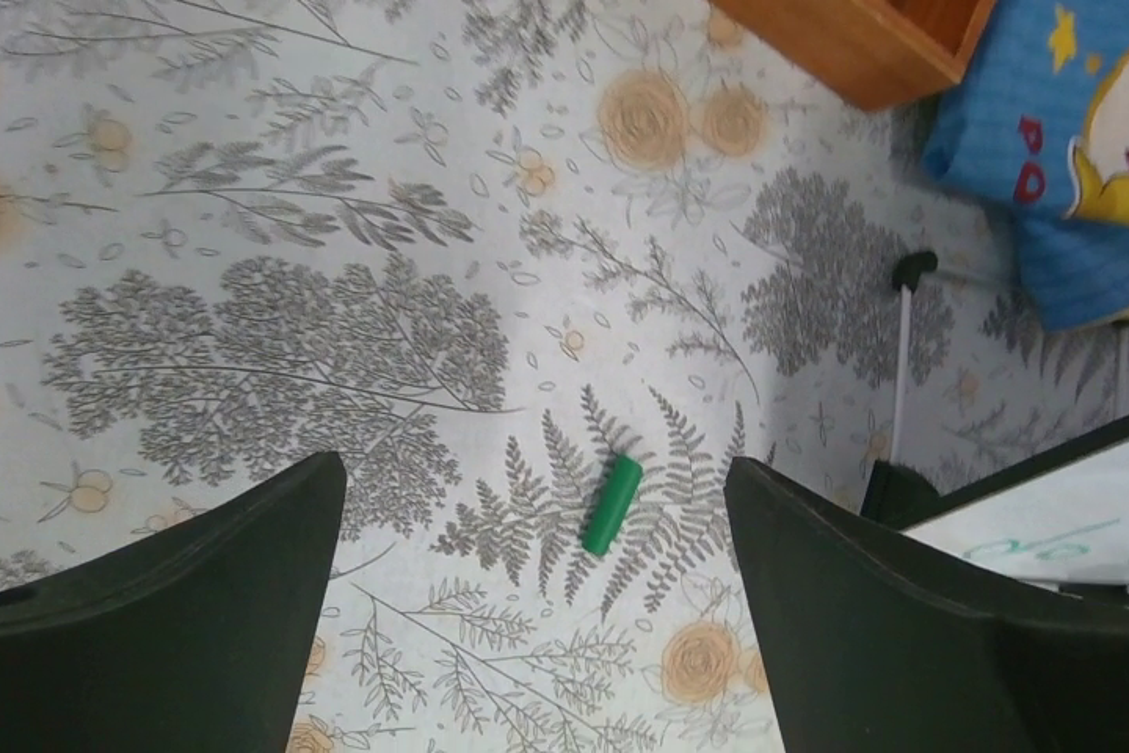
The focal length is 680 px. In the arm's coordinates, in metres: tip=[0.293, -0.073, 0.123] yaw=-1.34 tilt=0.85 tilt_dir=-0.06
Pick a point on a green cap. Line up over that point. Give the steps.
Green cap: at (620, 490)
Going straight down, the gripper lands at: (448, 410)
Gap right in the picture ≈ 0.068 m
Gap up in the picture ≈ -0.034 m
Picture right, in the arm's axes = (cos(yaw), sin(yaw)) = (cos(-1.34), sin(-1.34)) = (0.229, -0.973)
Picture up, in the arm's axes = (-sin(yaw), cos(yaw)) = (0.973, 0.229)
Move = gap right × picture right + gap up × picture up = 0.068 × (0.229, -0.973) + (-0.034) × (0.973, 0.229) = (-0.018, -0.074) m
New position = tip + move = (0.293, -0.073) + (-0.018, -0.074) = (0.275, -0.147) m
Length of the move = √((-0.018)² + (-0.074)²) = 0.076 m
Lined up before the move (within 0.02 m)? 0.076 ≥ 0.02, so no
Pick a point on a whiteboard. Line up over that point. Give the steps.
Whiteboard: at (1104, 521)
Going straight down, the gripper lands at: (448, 410)
Gap right in the picture ≈ 0.223 m
Gap up in the picture ≈ -0.038 m
Picture right, in the arm's axes = (cos(yaw), sin(yaw)) = (cos(-1.34), sin(-1.34)) = (0.229, -0.973)
Picture up, in the arm's axes = (-sin(yaw), cos(yaw)) = (0.973, 0.229)
Move = gap right × picture right + gap up × picture up = 0.223 × (0.229, -0.973) + (-0.038) × (0.973, 0.229) = (0.014, -0.226) m
New position = tip + move = (0.293, -0.073) + (0.014, -0.226) = (0.307, -0.299) m
Length of the move = √(0.014² + (-0.226)²) = 0.226 m
Lined up before the move (within 0.02 m)? 0.226 ≥ 0.02, so no
